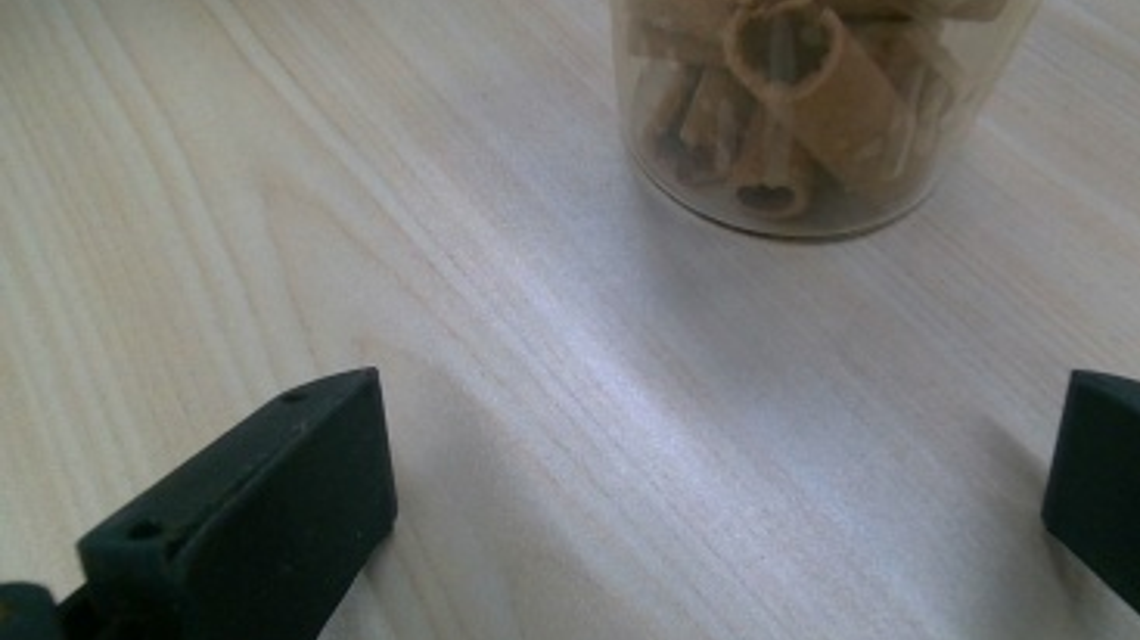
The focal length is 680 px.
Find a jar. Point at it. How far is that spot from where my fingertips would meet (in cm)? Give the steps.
Where the fingertips would meet: at (710, 402), depth ≈ 11.2 cm
Jar: at (806, 82), depth ≈ 9.2 cm
Ahead = object depth − fingertip depth = 9.2 − 11.2 = -2.0 cm
Right of the fingertips ≈ 1.2 cm
Down from the fingertips ≈ -4.5 cm
Total distance = √(ahead² + right² + down²) = √((-2.0)² + 1.2² + (-4.5)²) = 5.1 cm
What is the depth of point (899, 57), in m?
0.091
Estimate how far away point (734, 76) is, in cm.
9.4
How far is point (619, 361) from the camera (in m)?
0.107
